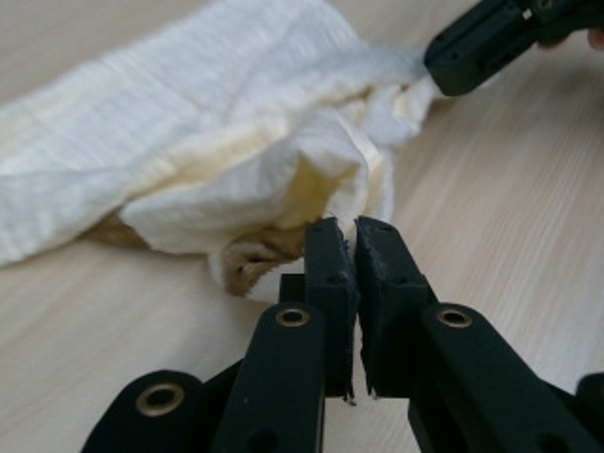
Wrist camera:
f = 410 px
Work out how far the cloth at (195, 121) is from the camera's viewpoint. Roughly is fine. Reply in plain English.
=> The camera is 22 cm from the cloth at (195, 121).
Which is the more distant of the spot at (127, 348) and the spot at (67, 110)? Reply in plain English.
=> I'd go with the spot at (67, 110).
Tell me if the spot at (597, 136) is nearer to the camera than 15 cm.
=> no
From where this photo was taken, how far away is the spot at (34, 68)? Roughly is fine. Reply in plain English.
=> Depth: 23 cm.
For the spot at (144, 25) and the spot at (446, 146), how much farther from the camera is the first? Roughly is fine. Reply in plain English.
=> Around 4 cm, I think.
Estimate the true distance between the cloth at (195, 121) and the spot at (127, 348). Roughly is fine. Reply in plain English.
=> Close to 12 cm.
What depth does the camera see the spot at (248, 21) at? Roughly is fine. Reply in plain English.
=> Estimated at 27 cm.
